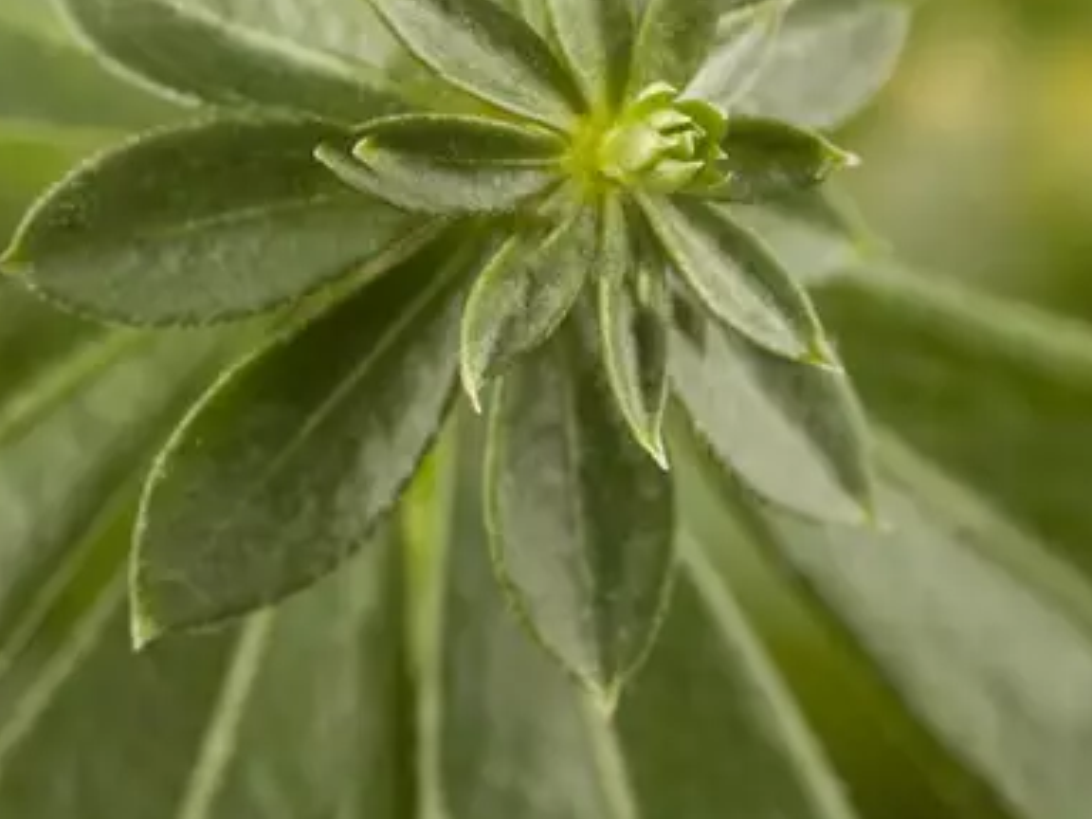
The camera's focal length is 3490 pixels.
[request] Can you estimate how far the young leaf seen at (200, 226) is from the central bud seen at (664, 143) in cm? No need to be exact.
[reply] They're about 2 cm apart.
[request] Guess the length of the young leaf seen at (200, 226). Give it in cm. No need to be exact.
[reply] Around 2 cm long.
